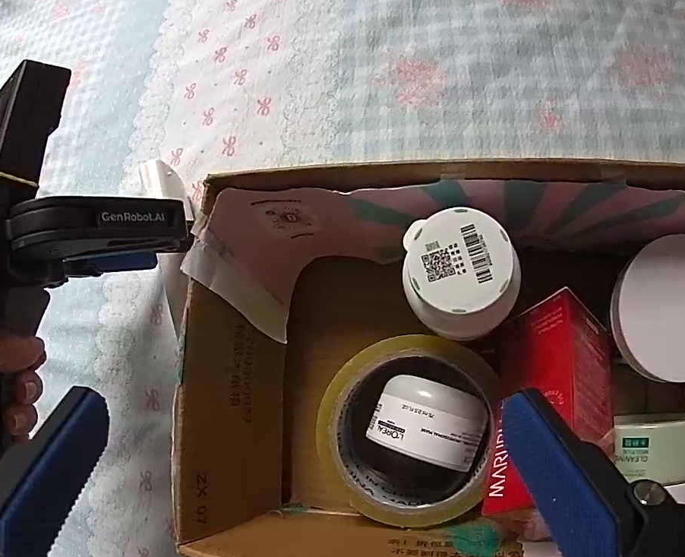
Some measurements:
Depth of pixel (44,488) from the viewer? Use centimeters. 7.3
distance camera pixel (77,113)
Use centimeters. 38.4
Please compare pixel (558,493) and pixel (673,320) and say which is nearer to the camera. pixel (558,493)
